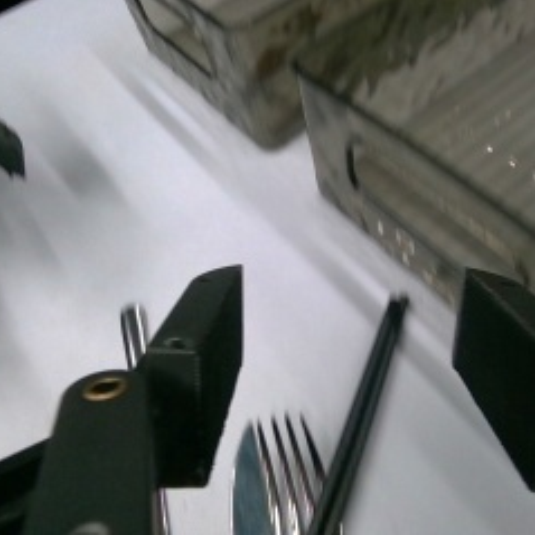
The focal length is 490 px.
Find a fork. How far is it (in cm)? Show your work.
Pixel: (294, 475)
Edge pixels: (266, 479), (323, 469)
Size in the image = √((323 - 266)² + (479 - 469)²) = 58 px
Actual size ≈ 2.2 cm
Depth = focal length · actual size / size in the image = 490 · 2.2 / 58 = 18.6 cm
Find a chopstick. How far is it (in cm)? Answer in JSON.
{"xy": [339, 480], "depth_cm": 17.6}
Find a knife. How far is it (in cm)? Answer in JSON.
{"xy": [251, 495], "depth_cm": 18.1}
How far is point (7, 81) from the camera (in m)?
0.350
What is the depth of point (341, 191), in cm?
22.4
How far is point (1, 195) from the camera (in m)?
0.289
